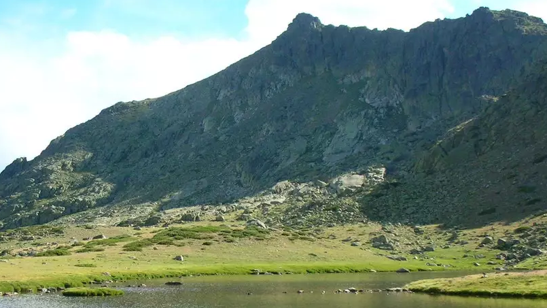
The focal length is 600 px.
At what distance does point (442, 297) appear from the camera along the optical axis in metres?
66.4

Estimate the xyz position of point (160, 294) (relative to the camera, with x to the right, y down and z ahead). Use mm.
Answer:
(-13877, 17210, 72683)

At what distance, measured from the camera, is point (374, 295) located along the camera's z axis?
70.0 m

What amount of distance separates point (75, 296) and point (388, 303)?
36485 millimetres

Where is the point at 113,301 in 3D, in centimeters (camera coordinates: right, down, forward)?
(-1768, 1630, 6525)

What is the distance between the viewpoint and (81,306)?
60.4 m

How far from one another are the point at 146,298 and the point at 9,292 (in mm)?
19099

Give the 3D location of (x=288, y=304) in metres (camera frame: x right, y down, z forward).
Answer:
(1.41, 15.06, 60.75)

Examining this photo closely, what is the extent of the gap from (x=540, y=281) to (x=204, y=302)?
36.0m

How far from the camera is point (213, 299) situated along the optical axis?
219 feet

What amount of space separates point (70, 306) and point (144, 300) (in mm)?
9014

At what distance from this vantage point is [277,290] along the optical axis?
253 ft

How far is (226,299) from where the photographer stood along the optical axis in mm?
66381

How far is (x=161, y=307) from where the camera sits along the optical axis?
194 ft

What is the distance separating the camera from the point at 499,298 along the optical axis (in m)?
63.8

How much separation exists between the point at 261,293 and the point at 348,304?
16.3m

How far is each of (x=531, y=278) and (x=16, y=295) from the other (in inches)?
2358

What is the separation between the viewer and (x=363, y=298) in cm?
6666
